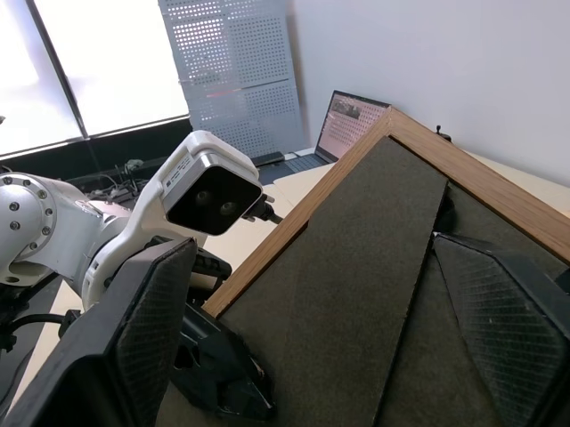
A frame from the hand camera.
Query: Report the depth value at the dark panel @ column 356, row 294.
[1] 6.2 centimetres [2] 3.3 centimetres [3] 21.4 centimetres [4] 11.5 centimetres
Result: 4
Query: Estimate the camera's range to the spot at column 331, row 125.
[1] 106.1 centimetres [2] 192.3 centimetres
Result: 1
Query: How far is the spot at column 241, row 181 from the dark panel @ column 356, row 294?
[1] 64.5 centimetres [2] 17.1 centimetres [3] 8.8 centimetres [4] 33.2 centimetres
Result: 3
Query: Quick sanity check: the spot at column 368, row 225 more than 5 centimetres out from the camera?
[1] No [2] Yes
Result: 2
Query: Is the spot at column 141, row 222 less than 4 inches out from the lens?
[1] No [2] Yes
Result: 1
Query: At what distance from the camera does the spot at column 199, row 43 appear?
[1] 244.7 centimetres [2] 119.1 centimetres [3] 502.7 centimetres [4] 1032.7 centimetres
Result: 2
